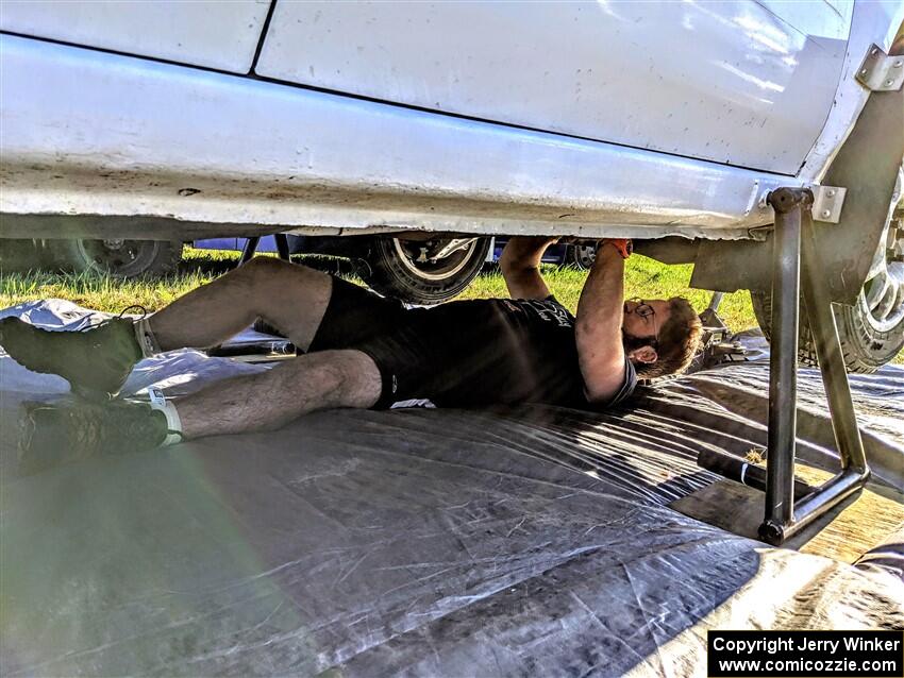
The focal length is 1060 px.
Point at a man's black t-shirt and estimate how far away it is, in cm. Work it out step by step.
Location: (464, 351)
Edge pixels: (320, 328), (636, 376)
Apparent size = sqrt((636 - 320)^2 + (376 - 328)^2) = 320 px
Actual size: about 70.4 cm
Depth = focal length * actual size / apparent size = 1060 * 70.4 / 320 = 233.2 cm
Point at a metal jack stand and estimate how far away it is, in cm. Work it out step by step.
Location: (786, 379)
Edge pixels: (799, 188), (799, 529)
Apparent size = 529 - 188 = 341 px
Actual size: about 62.5 cm
Depth = focal length * actual size / apparent size = 1060 * 62.5 / 341 = 194.3 cm
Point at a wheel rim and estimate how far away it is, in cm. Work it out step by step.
Location: (887, 271)
Edge pixels: (879, 331), (902, 163)
Apparent size = sqrt((902 - 879)^2 + (331 - 163)^2) = 170 px
Actual size: about 38.7 cm
Depth = focal length * actual size / apparent size = 1060 * 38.7 / 170 = 241.3 cm
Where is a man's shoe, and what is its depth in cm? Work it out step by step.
Location: (85, 431)
Edge pixels: (19, 439), (166, 422)
Apparent size = sqrt((166 - 19)^2 + (439 - 422)^2) = 148 px
Actual size: about 24.2 cm
Depth = focal length * actual size / apparent size = 1060 * 24.2 / 148 = 173.3 cm
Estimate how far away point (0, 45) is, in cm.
118.0
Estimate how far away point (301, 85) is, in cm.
132.6
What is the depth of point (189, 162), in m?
1.28
